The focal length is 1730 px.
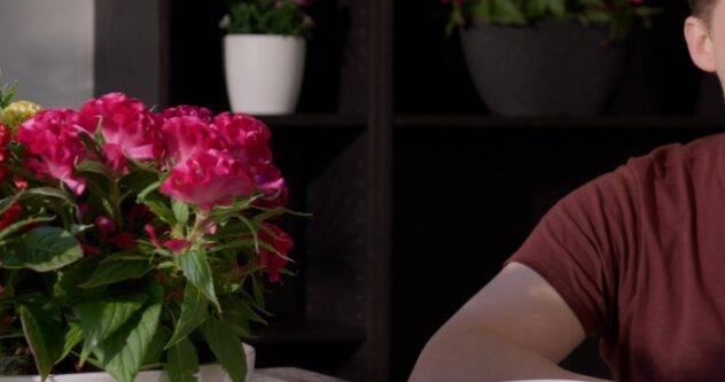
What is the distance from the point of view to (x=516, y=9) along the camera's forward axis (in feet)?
10.3

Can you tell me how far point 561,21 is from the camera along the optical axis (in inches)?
124

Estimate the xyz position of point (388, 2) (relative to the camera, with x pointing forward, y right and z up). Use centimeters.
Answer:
(305, 5, 33)

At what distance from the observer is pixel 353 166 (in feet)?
10.4

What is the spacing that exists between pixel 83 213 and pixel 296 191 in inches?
74.5

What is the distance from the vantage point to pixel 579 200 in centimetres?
213

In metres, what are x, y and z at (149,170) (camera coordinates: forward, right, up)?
(1.45, -0.17, 0.02)

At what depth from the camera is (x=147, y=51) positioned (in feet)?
9.74

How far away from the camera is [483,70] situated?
3.21 m

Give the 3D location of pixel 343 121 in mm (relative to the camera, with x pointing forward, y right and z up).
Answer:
(3068, -32, 124)

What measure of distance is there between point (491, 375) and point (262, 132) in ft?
1.62

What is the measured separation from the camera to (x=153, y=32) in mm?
2940

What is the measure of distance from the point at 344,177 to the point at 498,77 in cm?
34

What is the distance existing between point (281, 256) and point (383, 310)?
5.12 ft

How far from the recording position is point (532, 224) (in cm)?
355

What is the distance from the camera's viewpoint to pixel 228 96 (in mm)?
3236
